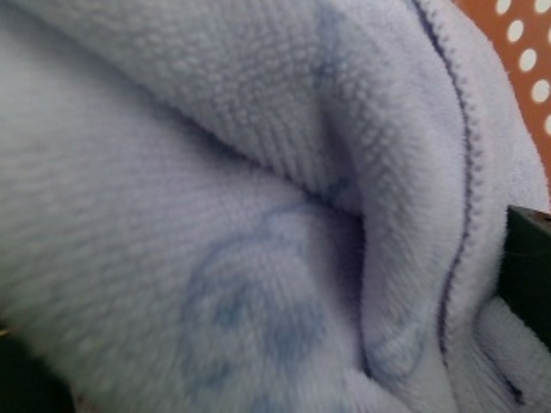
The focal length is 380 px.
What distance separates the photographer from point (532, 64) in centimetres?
14.4

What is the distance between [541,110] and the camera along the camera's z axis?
0.462 feet

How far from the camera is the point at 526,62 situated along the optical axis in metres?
0.147

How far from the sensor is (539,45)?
14.1 cm

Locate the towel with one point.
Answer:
(204, 188)
